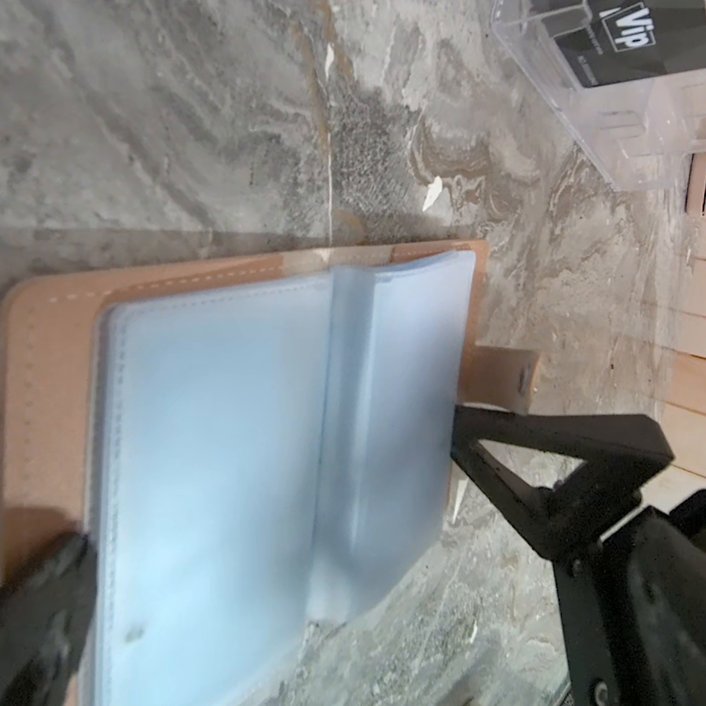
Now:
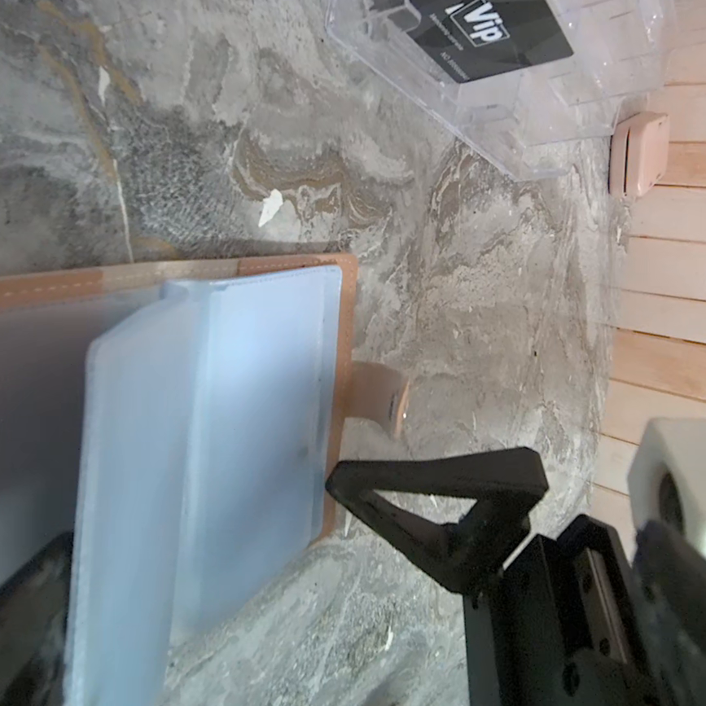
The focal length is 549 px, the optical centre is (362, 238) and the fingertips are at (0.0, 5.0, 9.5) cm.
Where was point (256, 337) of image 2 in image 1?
[415, 312]
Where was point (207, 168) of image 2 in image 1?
[392, 150]
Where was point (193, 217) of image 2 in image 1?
[377, 196]
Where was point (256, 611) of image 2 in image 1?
[386, 585]
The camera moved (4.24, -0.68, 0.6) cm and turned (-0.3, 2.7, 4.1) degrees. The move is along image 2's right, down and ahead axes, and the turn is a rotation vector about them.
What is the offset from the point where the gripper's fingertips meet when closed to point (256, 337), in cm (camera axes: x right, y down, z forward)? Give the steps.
In image 1: (415, 312)
Lens distortion: small
Without the rotation = (415, 312) rotated by (0.3, -2.7, -4.1) degrees = (394, 306)
Shift in x = 394 - 256 = 138 px
Pixels from centre = 394 - 362 = 32 px
Depth = (focal length · move right - pixels from centre · move ahead) / shift = (549 · 4.24 - 32 · 0.6) / 138 = (2327.76 - 19.2) / 138 = 2308.56 / 138 = 16.7 cm
Right of the camera ≈ -3.2 cm
Down from the camera ≈ 2.8 cm
Offset = (right, down, depth) - fingertips = (-3.2, 2.8, 16.7) - (0.0, 5.0, 9.5) = (-3.2, -2.2, 7.2) cm
Is that point where the fingertips would close? no
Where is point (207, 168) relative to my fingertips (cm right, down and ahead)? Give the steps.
In image 1: (392, 150)
Lens distortion: small
Without the rotation = (392, 150) rotated by (0.3, -2.7, -4.1) degrees = (360, 146)
Shift in x = 360 - 207 = 153 px
Pixels from centre = 360 - 362 = -2 px
Depth = (focal length · move right - pixels from centre · move ahead) / shift = (549 · 4.24 - (-2) · 0.6) / 153 = (2327.76 - (-1.2)) / 153 = 2328.96 / 153 = 15.2 cm
Right of the camera = (x - centre x) · depth / focal length = (207 - 362) · 15.2 / 549 = -4.3 cm
Down from the camera = (y - centre y) · depth / focal length = (168 - 238) · 15.2 / 549 = -1.9 cm
Offset = (right, down, depth) - fingertips = (-4.3, -1.9, 15.2) - (0.0, 5.0, 9.5) = (-4.3, -6.9, 5.7) cm
Is that point where the fingertips would close? no
